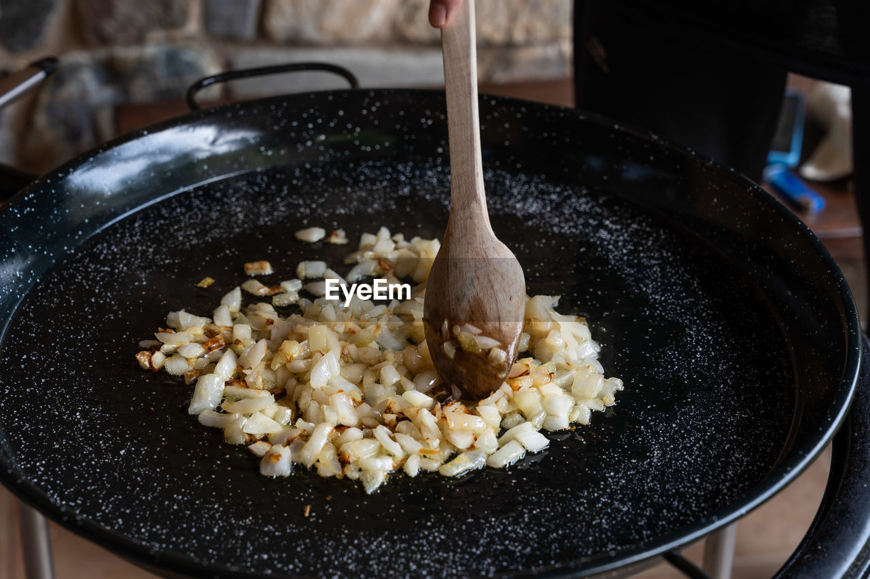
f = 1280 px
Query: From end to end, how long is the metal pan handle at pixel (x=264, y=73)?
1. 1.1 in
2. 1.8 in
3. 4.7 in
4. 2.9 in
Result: 3
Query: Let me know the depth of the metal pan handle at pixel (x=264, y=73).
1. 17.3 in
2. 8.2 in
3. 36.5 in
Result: 3
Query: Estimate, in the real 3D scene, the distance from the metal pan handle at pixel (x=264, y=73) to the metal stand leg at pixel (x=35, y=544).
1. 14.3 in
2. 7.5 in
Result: 1
